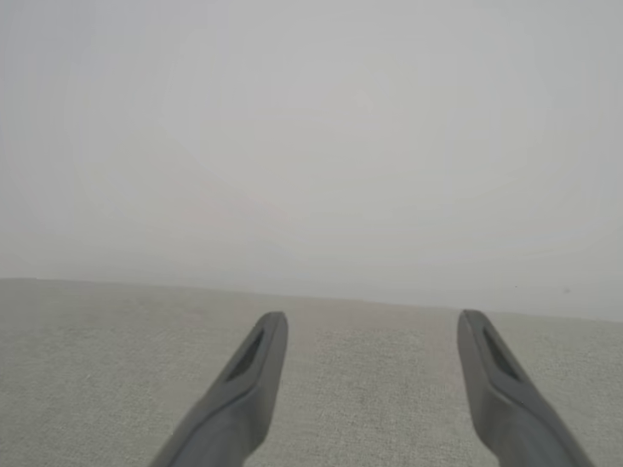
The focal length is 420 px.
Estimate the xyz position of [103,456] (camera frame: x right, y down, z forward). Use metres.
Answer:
(-0.141, 0.152, 0.298)

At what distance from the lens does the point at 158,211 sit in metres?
0.673

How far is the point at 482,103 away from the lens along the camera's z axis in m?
0.512

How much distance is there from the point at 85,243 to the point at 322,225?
39.5cm

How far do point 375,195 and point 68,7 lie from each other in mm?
469

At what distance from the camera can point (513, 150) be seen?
0.521m

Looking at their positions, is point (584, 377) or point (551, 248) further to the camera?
point (551, 248)

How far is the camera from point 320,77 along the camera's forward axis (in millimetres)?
548

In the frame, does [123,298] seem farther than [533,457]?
Yes

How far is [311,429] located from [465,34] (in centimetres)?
46.0

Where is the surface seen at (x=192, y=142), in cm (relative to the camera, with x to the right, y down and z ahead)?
(-16.3, -12.6, 61.8)

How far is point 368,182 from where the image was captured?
1.903ft

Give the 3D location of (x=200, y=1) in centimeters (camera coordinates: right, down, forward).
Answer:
(-13.5, -28.7, 55.1)

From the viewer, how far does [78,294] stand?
538 mm

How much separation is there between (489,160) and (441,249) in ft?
0.457

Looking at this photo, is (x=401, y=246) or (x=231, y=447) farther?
(x=401, y=246)

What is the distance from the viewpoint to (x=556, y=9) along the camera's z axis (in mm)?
461

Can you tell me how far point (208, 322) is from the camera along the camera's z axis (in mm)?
450

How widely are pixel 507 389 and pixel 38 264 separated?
854mm

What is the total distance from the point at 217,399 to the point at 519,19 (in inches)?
21.51

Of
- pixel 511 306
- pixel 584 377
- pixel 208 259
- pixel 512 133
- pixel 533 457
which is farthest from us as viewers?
pixel 208 259

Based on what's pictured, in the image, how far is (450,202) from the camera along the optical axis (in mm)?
563

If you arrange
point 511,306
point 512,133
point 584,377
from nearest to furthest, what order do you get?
point 584,377 < point 512,133 < point 511,306
